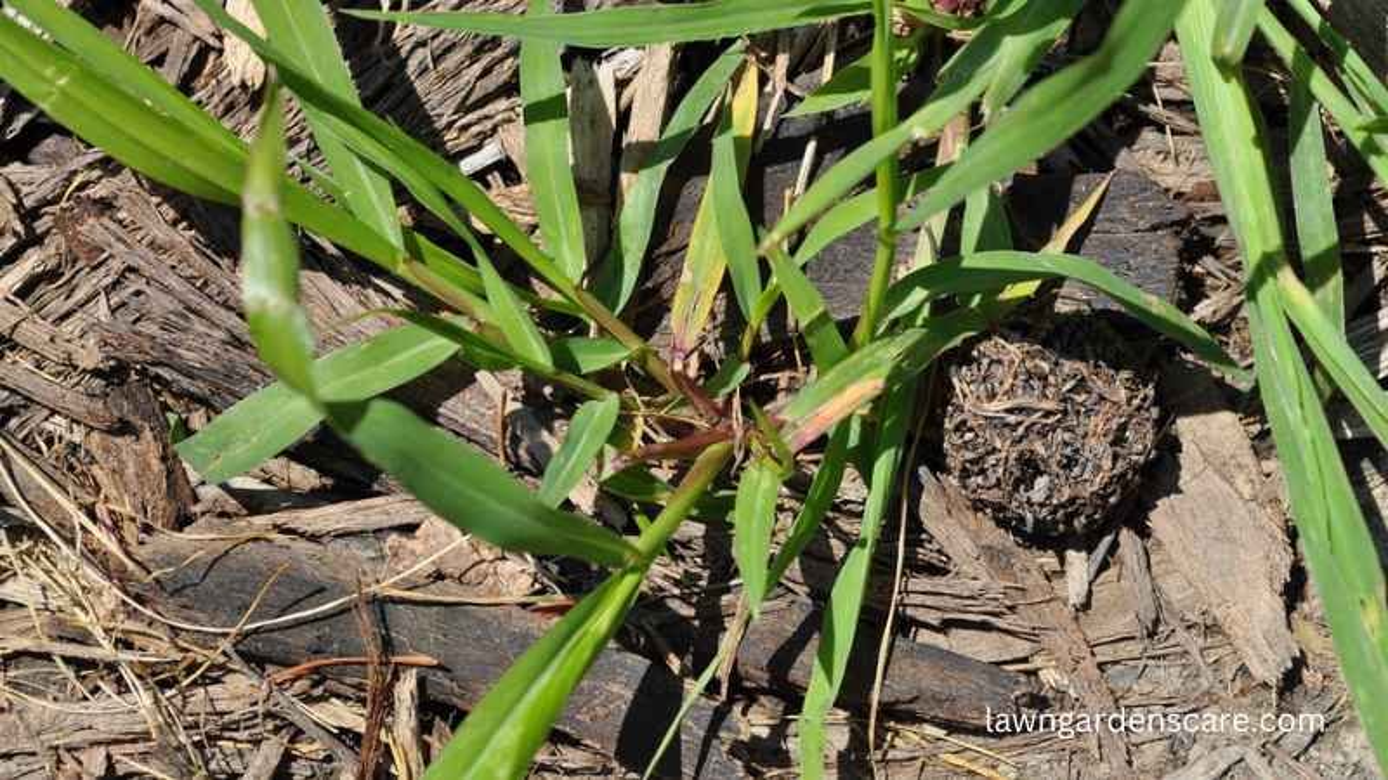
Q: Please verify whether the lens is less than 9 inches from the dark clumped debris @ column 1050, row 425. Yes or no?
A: No
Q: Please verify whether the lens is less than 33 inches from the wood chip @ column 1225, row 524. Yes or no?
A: Yes
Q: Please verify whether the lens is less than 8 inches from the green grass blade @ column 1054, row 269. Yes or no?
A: No
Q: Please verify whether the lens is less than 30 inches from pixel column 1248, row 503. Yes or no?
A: Yes
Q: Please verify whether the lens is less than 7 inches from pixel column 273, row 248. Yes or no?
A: No
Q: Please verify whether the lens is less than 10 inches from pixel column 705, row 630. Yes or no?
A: No
